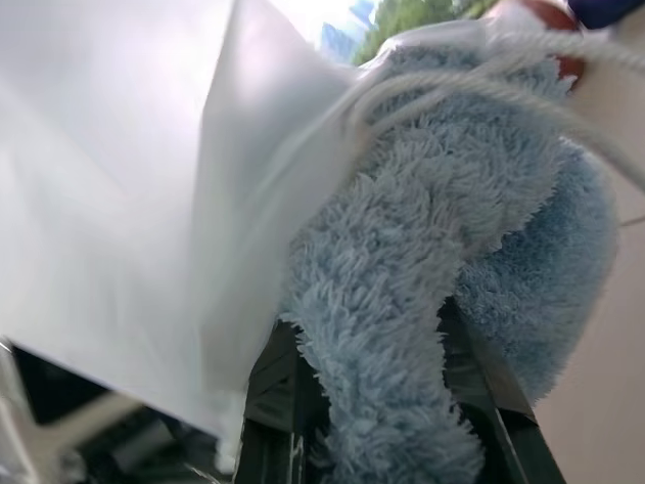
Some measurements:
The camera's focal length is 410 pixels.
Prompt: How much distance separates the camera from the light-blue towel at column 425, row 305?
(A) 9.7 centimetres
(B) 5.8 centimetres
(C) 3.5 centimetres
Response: (B)

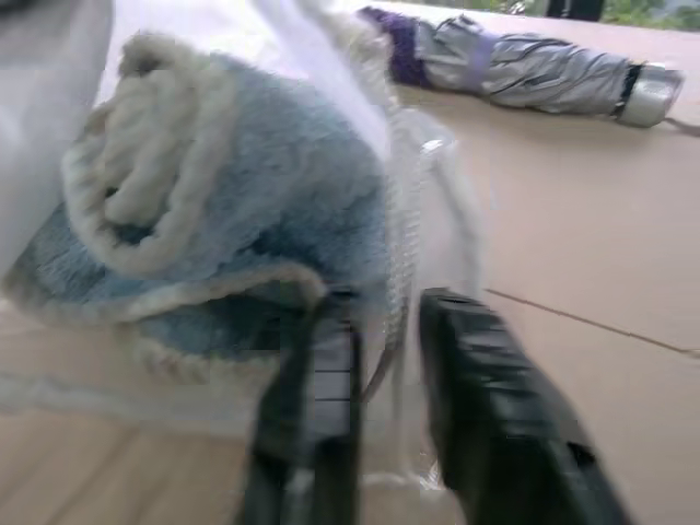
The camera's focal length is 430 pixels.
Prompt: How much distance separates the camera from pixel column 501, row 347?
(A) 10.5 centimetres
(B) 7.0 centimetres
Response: (B)

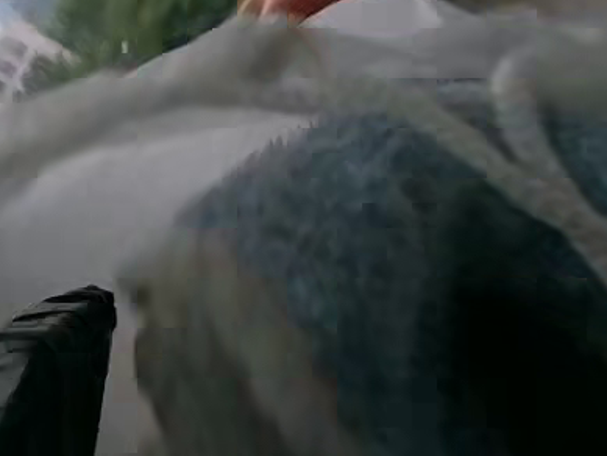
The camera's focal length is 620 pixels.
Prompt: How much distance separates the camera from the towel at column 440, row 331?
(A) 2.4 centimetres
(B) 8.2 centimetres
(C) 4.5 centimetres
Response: (B)

